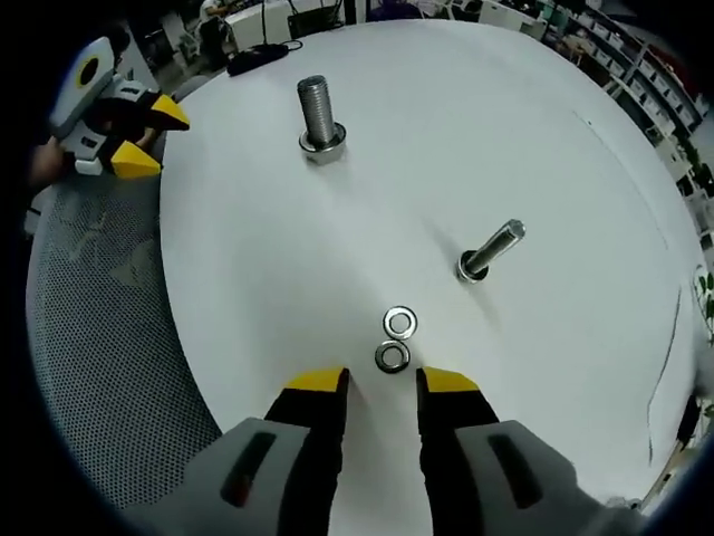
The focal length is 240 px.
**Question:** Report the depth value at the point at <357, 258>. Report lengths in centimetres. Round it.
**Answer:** 15 cm

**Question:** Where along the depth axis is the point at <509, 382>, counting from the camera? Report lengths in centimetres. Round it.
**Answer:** 12 cm

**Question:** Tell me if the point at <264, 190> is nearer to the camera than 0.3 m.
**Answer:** yes

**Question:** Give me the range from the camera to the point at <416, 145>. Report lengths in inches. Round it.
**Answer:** 7 in

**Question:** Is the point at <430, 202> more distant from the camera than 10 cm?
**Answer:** yes

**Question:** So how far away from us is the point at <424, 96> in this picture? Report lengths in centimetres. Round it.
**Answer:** 20 cm

